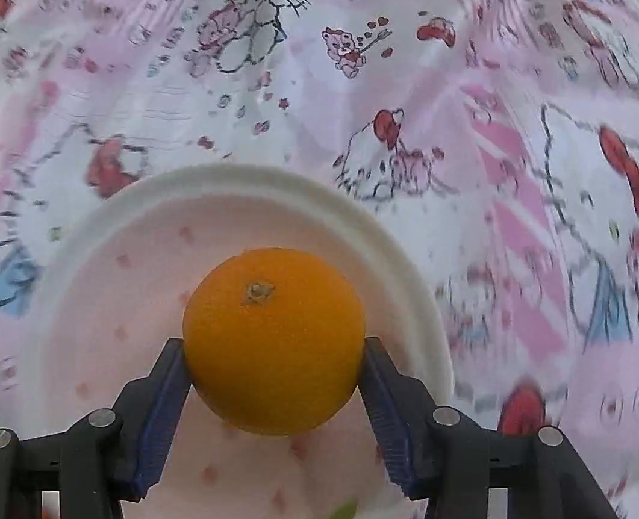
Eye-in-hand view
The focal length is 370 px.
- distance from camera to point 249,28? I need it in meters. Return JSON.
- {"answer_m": 0.216}
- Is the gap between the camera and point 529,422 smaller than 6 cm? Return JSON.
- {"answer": false}
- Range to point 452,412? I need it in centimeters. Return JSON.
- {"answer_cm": 8.0}
